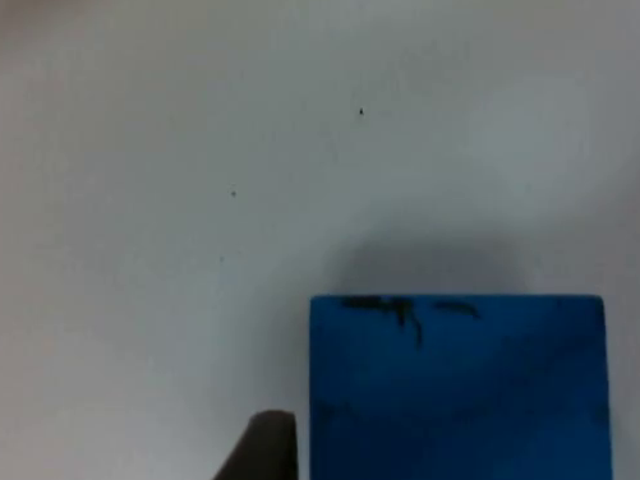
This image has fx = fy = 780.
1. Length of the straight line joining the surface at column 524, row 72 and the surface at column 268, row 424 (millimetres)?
About 114mm.
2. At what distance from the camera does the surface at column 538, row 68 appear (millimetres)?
Somewhere near 186mm.
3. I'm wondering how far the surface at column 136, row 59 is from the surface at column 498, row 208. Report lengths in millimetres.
Estimated: 93mm.
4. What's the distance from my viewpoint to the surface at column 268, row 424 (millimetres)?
Around 111mm.
